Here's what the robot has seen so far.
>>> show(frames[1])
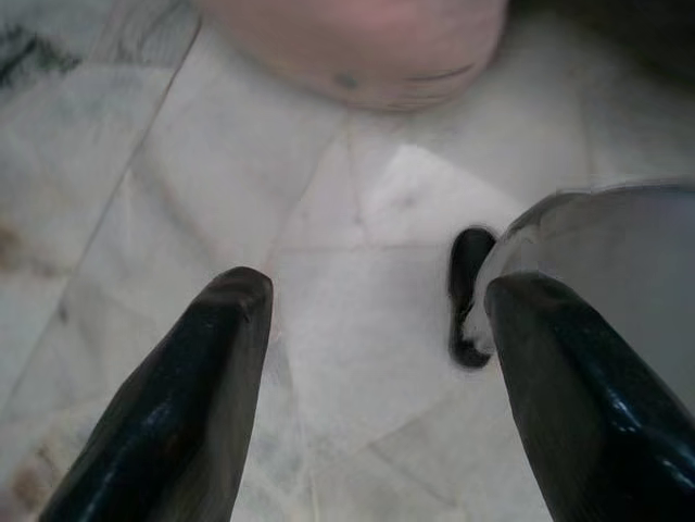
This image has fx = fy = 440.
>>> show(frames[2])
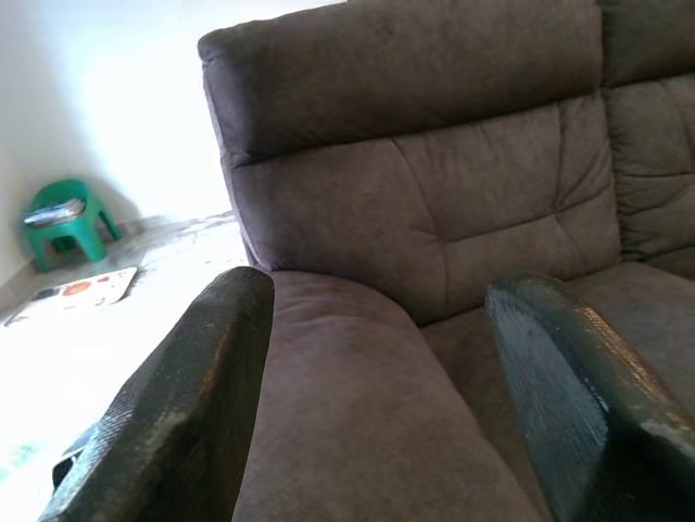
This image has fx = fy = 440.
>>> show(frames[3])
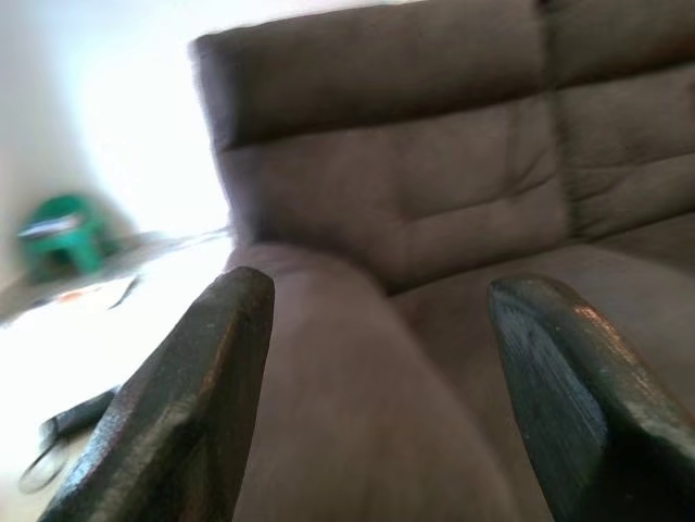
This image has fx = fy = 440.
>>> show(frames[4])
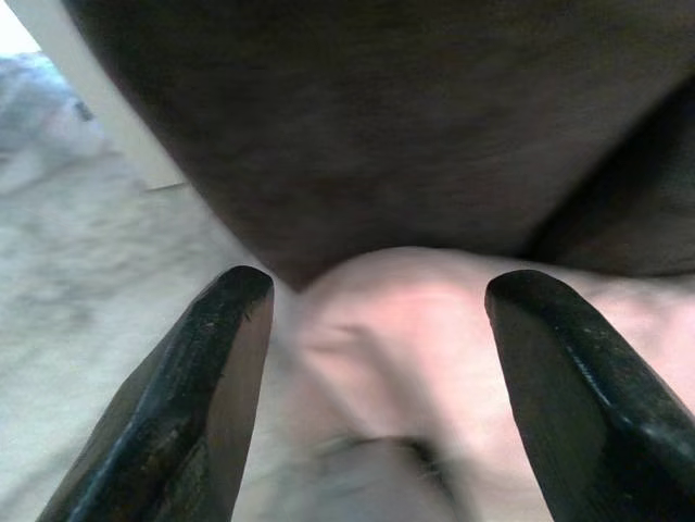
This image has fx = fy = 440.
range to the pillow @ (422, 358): 7.1 inches
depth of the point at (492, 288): 4.0 inches
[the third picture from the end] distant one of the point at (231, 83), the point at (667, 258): the point at (667, 258)
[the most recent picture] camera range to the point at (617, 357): 2.5 inches
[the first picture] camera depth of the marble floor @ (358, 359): 24.2 inches
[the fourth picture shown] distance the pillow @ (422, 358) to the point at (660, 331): 4.9 inches
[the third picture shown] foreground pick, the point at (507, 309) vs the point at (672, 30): the point at (507, 309)
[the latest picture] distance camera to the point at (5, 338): 20.6 inches
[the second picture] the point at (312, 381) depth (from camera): 18.4 inches
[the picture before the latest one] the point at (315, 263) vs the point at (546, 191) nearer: the point at (315, 263)
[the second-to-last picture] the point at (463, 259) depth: 33.1 inches
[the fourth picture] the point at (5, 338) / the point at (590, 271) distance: 24.4 inches
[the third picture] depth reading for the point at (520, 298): 3.2 inches
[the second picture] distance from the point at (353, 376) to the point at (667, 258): 27.9 inches
